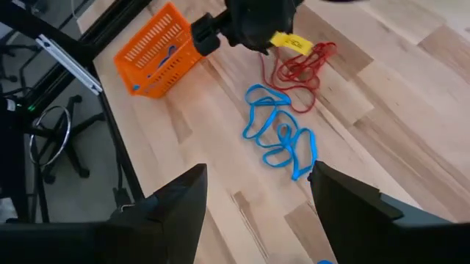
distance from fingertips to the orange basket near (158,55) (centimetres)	43.7
